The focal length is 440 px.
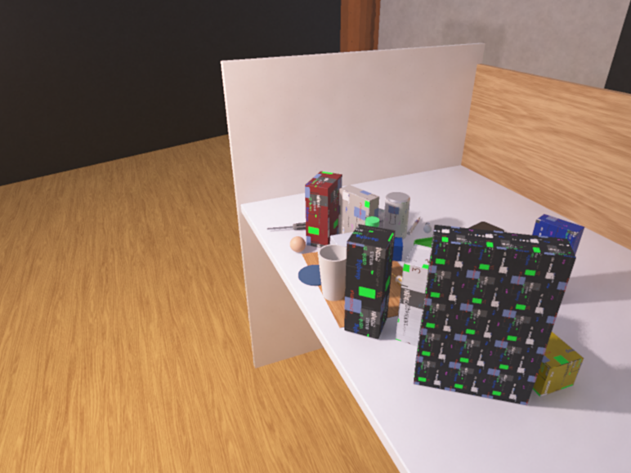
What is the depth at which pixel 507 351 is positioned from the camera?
2.298 feet

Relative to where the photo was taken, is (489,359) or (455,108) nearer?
(489,359)

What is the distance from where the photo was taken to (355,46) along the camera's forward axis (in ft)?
7.641

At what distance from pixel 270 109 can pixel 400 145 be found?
1.635ft

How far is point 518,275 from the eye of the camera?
2.075 ft

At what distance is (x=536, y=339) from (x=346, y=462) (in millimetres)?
985

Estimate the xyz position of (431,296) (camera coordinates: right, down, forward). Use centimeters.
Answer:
(18.0, 9.3, 68.7)

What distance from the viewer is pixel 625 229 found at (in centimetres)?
117.0

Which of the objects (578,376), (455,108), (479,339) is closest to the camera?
(479,339)

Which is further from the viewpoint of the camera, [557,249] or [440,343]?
[440,343]

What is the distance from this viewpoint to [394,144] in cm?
155.6

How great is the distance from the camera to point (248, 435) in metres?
1.526

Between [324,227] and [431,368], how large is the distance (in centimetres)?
49.9

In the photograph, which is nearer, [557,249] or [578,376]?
[557,249]

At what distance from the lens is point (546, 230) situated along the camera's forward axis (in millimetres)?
929

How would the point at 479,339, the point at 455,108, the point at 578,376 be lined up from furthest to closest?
the point at 455,108 → the point at 578,376 → the point at 479,339

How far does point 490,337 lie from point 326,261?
360 mm

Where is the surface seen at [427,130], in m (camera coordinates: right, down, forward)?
(0.401, -0.380, 1.584)

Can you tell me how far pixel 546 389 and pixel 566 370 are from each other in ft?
0.152

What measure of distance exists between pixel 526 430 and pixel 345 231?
616 millimetres

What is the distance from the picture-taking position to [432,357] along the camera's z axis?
0.745 metres

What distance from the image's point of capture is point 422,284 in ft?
2.612

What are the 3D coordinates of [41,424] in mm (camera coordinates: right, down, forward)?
(-976, 669, 1572)
